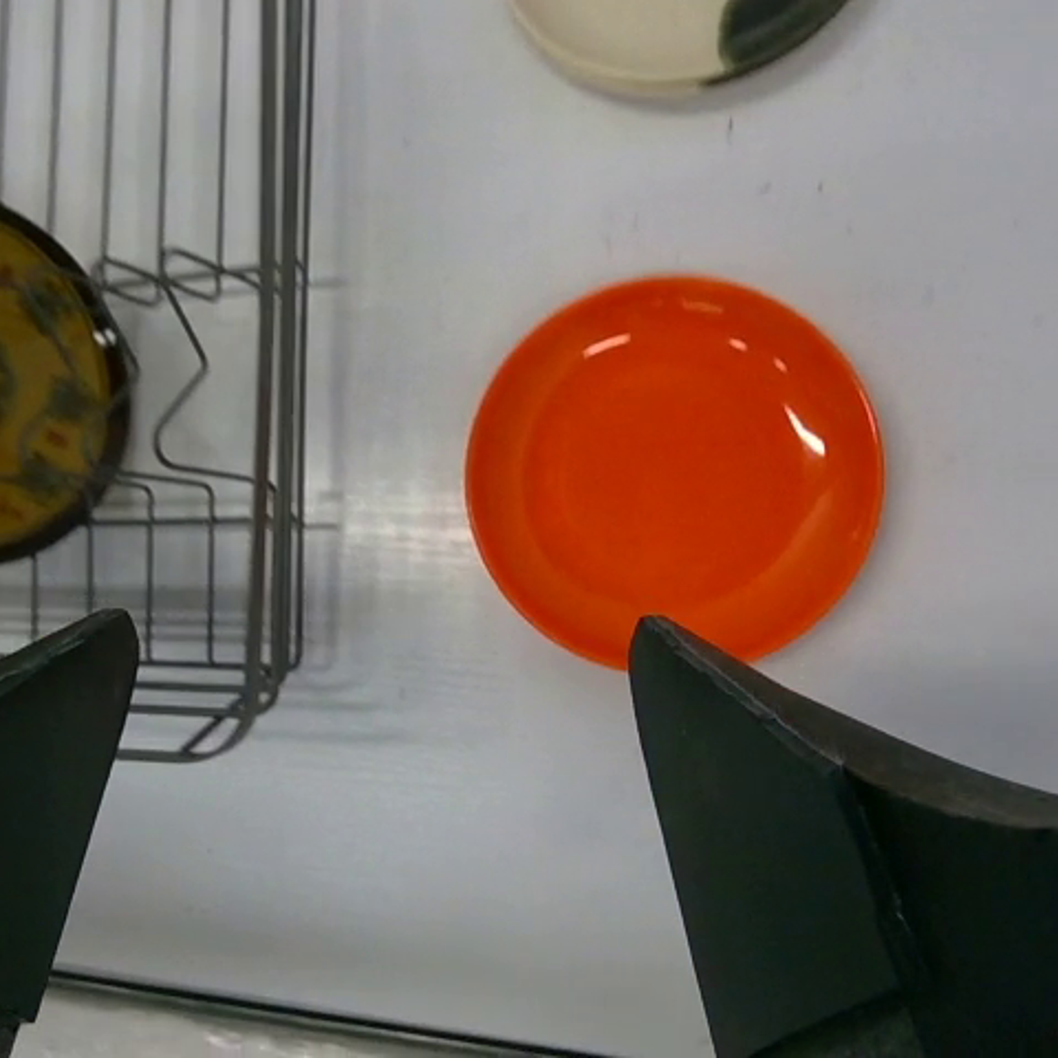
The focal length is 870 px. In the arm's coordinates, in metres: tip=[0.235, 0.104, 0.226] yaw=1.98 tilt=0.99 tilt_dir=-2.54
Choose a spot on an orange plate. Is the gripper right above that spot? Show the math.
Orange plate: at (675, 468)
Spot straight below the gripper: (547, 616)
Error right in the image ≈ 0.049 m
Error up in the image ≈ 0.057 m
Image right, in the arm's axes = (cos(yaw), sin(yaw)) = (cos(1.98), sin(1.98)) = (-0.398, 0.917)
Image up, in the arm's axes = (-sin(yaw), cos(yaw)) = (-0.917, -0.398)
Move = error right × image right + error up × image up = 0.049 × (-0.398, 0.917) + 0.057 × (-0.917, -0.398) = (-0.072, 0.022) m
Target = tip + move = (0.235, 0.104) + (-0.072, 0.022) = (0.163, 0.126) m
Length of the move = √((-0.072)² + 0.022²) = 0.075 m
Lined up (within 0.02 m)? 0.075 ≥ 0.02, so no
